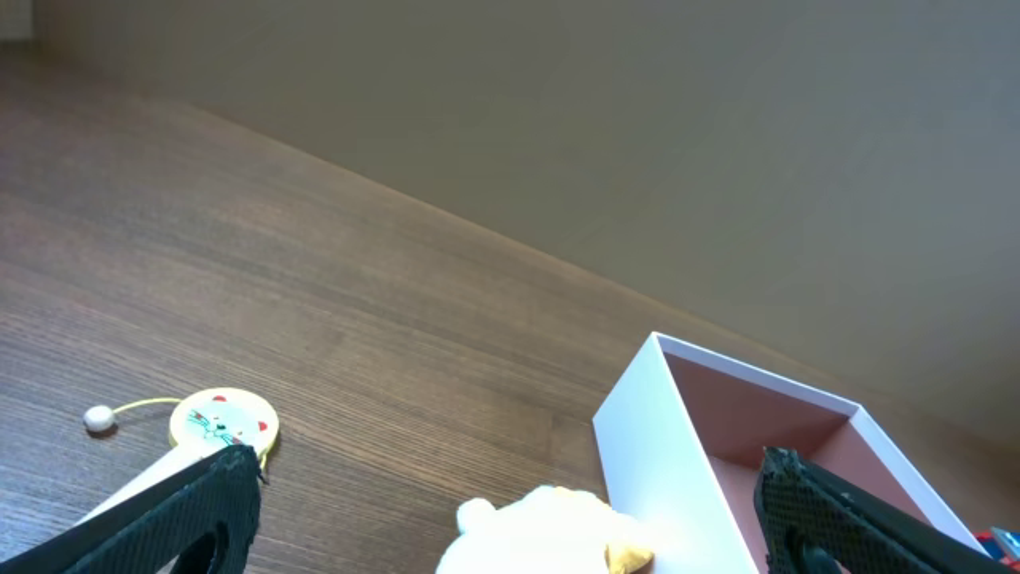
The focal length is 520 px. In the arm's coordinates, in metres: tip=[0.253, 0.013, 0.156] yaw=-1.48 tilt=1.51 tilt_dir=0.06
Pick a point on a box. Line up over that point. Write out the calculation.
Box: at (695, 452)
Going straight down, the gripper lands: below the image
Gap right in the image ≈ 0.139 m
Gap up in the image ≈ 0.124 m
Image right, in the arm's axes = (cos(yaw), sin(yaw)) = (cos(-1.48), sin(-1.48)) = (0.091, -0.996)
Image up, in the arm's axes = (-sin(yaw), cos(yaw)) = (0.996, 0.091)
Move = gap right × image right + gap up × image up = 0.139 × (0.091, -0.996) + 0.124 × (0.996, 0.091) = (0.136, -0.127) m
New position = tip + move = (0.253, 0.013) + (0.136, -0.127) = (0.389, -0.114) m
Length of the move = √(0.136² + (-0.127)²) = 0.186 m
Lined up before moving (within 0.02 m)? 0.186 ≥ 0.02, so no
